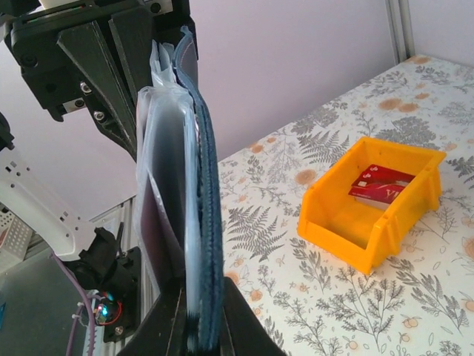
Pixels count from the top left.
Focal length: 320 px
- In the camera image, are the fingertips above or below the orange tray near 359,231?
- below
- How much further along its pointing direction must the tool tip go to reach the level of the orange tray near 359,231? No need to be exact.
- 32 centimeters
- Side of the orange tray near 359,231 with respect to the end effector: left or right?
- right
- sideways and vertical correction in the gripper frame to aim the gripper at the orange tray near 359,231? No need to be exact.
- right by 23 centimeters, then down by 19 centimeters
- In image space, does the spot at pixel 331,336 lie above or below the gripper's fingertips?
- below
